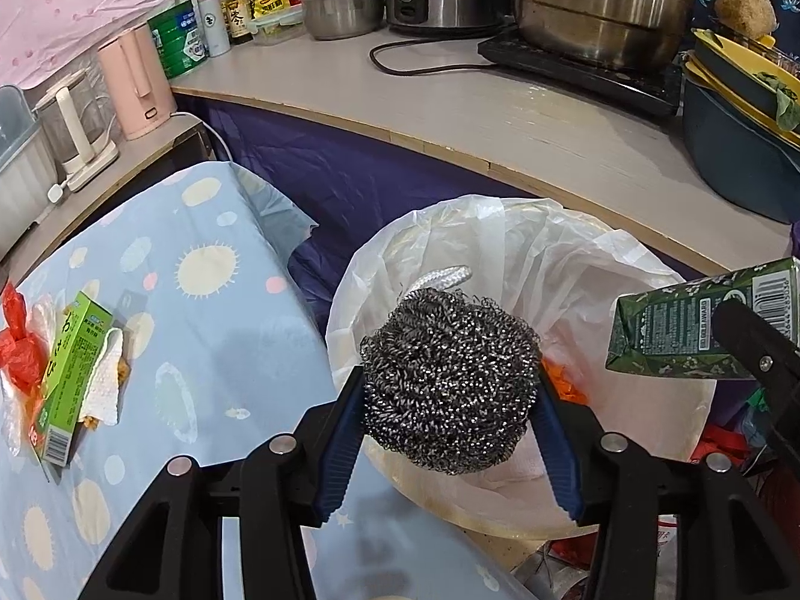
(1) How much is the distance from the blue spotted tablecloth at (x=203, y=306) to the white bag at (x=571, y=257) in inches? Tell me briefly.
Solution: Just about 12.1 inches.
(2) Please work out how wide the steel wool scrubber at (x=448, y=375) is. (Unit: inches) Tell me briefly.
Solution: About 2.1 inches, judging by the image.
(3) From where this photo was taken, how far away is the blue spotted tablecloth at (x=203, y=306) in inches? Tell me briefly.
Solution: I'd estimate 10.1 inches.
